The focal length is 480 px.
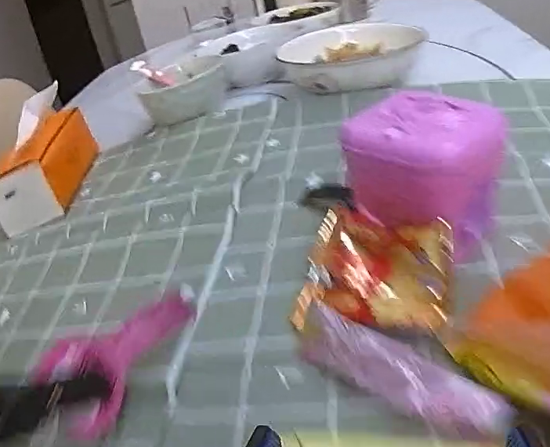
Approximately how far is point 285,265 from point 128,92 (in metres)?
0.657

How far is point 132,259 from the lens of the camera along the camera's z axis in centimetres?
39.0

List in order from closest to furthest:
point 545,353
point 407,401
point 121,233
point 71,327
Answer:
point 545,353 → point 407,401 → point 71,327 → point 121,233

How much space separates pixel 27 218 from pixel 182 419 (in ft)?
1.169

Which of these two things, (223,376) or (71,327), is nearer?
(223,376)

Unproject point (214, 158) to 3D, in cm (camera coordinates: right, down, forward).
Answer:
(-6.4, -6.7, 49.6)

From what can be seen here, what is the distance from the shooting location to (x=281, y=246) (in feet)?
1.145

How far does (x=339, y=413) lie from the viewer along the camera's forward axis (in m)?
0.228

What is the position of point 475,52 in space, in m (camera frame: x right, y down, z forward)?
(0.265, -0.253, 0.619)

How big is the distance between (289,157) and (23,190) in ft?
0.957

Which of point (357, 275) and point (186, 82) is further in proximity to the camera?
point (186, 82)

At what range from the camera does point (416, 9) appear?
908mm

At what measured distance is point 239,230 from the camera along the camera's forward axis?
38.0 cm

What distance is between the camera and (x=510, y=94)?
471 millimetres

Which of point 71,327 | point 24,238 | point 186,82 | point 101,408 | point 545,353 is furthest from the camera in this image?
point 186,82

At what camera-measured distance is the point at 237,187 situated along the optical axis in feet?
1.406

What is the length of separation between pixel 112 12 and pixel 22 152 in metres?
4.011

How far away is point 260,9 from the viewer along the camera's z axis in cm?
94.7

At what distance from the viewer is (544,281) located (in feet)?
0.745

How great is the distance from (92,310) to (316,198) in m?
0.196

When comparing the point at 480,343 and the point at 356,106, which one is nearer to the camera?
the point at 480,343

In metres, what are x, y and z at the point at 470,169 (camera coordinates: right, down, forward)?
(0.100, -0.030, 0.238)

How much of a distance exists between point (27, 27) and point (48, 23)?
43.6 cm
